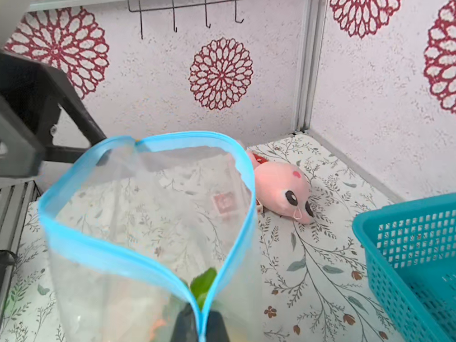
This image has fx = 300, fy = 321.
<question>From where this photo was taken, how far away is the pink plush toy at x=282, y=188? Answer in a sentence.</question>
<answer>Looking through the camera, the pink plush toy at x=282, y=188 is about 52.9 cm away.</answer>
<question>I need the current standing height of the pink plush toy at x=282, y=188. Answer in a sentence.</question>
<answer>The pink plush toy at x=282, y=188 rises 9.2 cm from the work surface.</answer>
